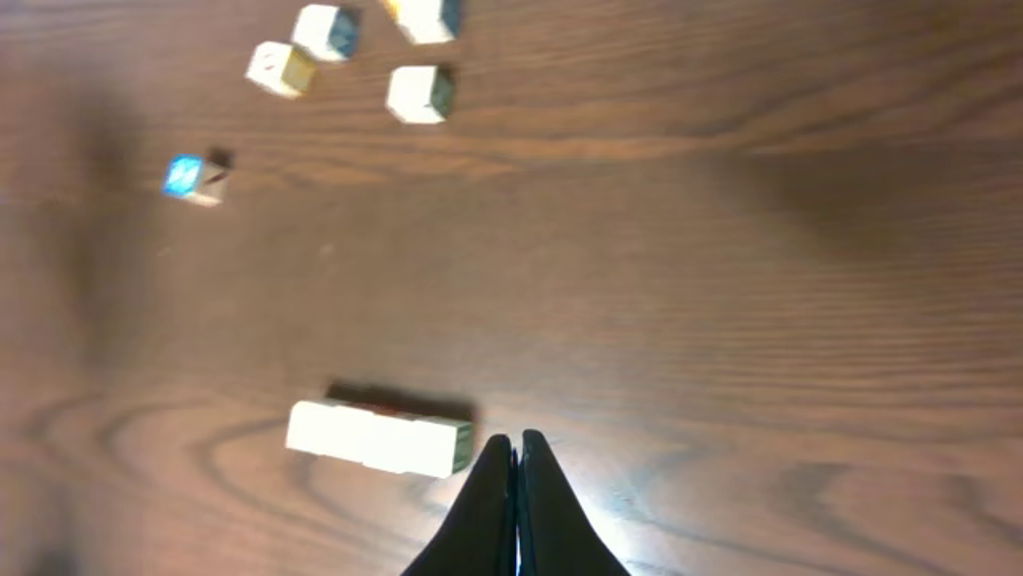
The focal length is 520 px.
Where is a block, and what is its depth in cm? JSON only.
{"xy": [421, 90], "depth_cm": 36.3}
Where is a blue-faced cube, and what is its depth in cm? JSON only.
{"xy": [197, 178], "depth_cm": 41.9}
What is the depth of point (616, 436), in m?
0.318
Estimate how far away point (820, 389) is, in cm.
28.8
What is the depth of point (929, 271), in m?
0.279
